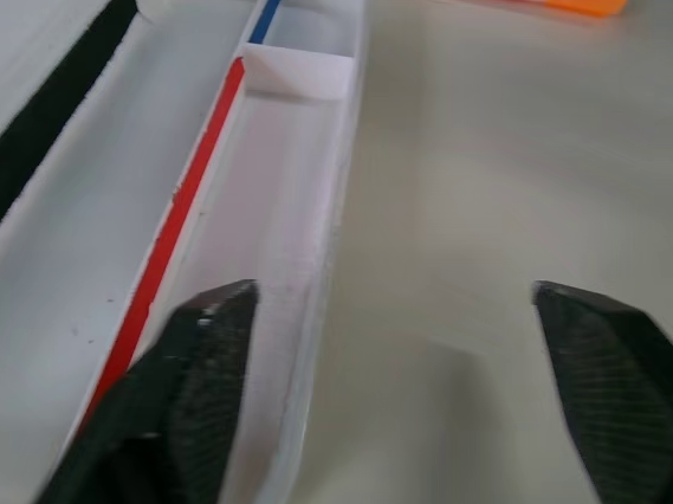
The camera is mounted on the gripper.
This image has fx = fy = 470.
Question: Need depth of the spot at pixel (233, 75) from the camera. Answer in centimetres.
Answer: around 14.5 centimetres

Question: how far away is the spot at pixel (85, 146) from the spot at pixel (463, 447)
Answer in centimetres.
Answer: around 12.9 centimetres

Question: Between the spot at pixel (302, 133) and the spot at pixel (188, 266), what's the distance? Answer in centimetres.
Answer: around 5.7 centimetres

Question: Can you tell how far the spot at pixel (261, 181) is from the camera? Answer in centimetres.
Answer: around 13.6 centimetres

Question: how far is it the spot at pixel (233, 75) to the spot at pixel (261, 181)
Answer in centimetres.
Answer: around 3.6 centimetres

Question: the depth at the spot at pixel (85, 356)? Answer in centimetres.
Answer: around 10.3 centimetres

